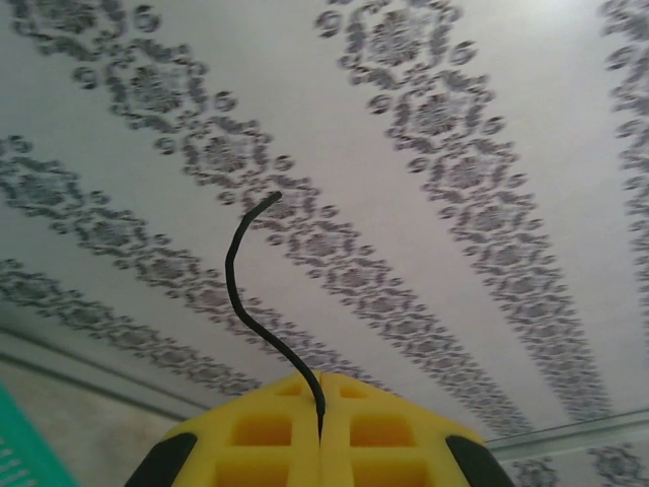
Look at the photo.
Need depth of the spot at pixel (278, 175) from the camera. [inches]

About 11.8 in from the camera.

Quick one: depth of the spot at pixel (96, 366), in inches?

It's about 19.3 in away.

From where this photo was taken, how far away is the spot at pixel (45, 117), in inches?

Roughly 10.1 in.

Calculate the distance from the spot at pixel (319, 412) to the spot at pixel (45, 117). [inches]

approx 11.0 in

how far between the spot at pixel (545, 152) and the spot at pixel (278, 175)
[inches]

Best guess: 7.8 in.

